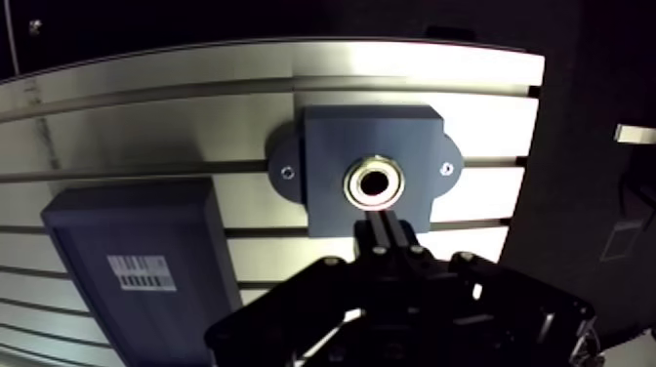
Between the spot at [324, 202] and the spot at [22, 349], how far is it, in cm? Round it. Tell me briefly. Estimated: 46 centimeters.
What distance is the blue-grey flanged block housing from the camera at, in cm? Round it. Tell me briefly. It's roughly 19 centimeters from the lens.
Find the depth of the spot at [609, 33]. Report lengths in cm. Round it. Tell me briefly. It's roughly 103 centimeters from the lens.
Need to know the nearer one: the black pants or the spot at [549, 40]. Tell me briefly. No black pants in view, so I can't say.
